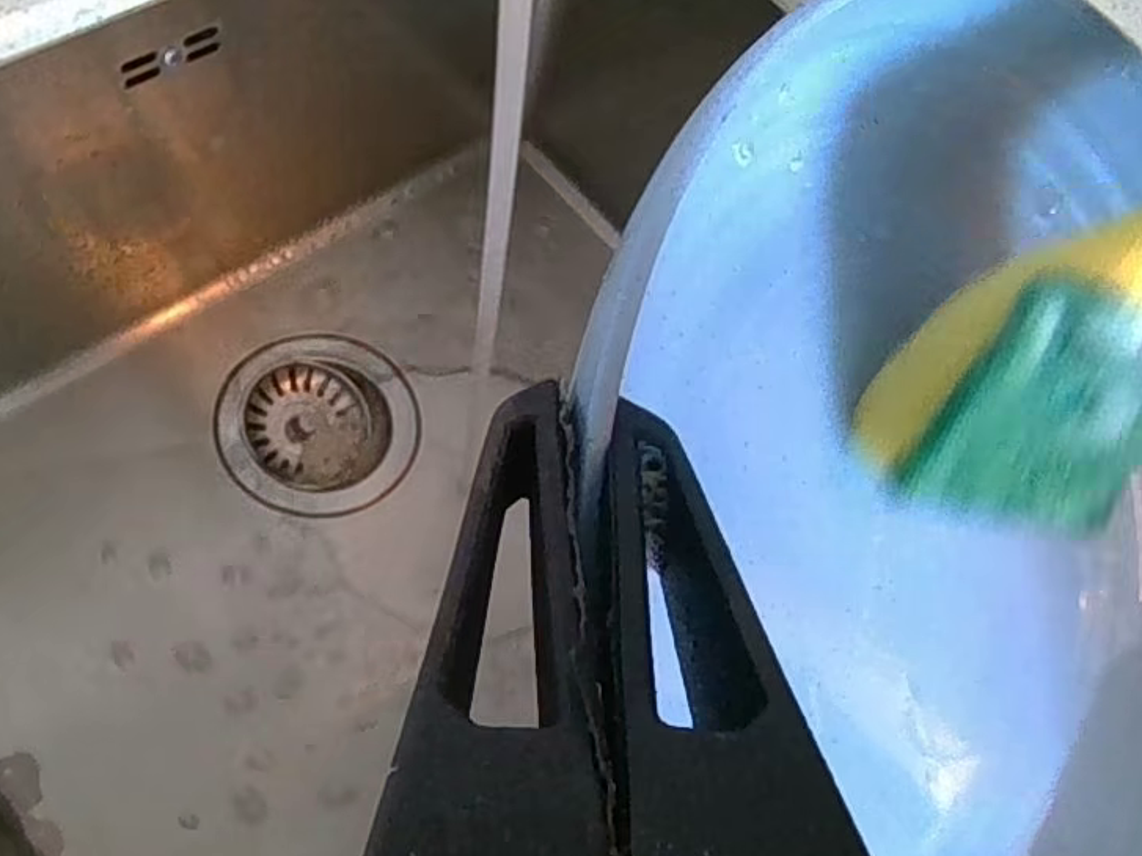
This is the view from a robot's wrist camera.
[request] Hey, how wide's the drain strainer located at column 318, row 410, in millimetres? Reply in plain English.
[reply] Looks like 119 mm.
